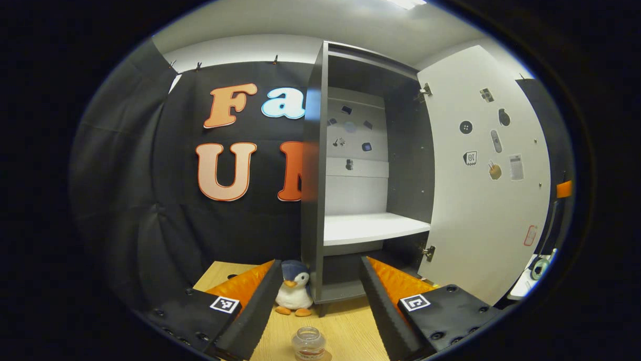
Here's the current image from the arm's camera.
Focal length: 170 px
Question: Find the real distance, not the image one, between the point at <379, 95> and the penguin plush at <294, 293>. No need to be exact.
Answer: They're about 1.00 meters apart.

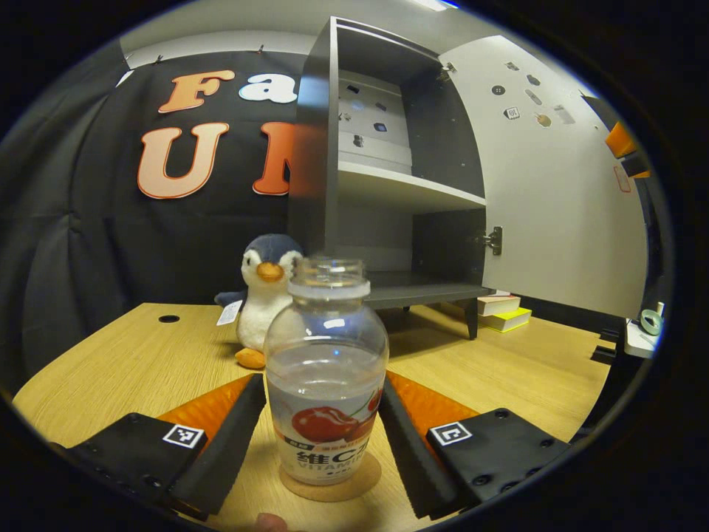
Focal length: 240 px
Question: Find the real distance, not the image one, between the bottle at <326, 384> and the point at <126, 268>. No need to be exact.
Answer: They're about 0.85 meters apart.

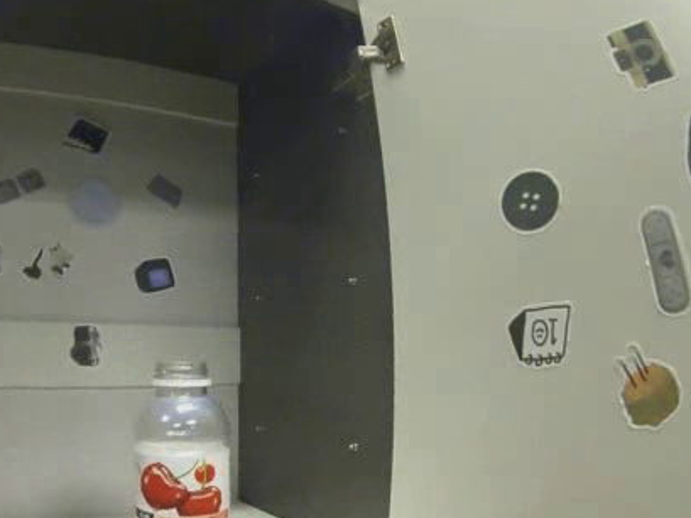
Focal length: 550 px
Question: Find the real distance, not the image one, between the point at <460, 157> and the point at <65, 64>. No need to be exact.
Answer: They're about 0.51 meters apart.

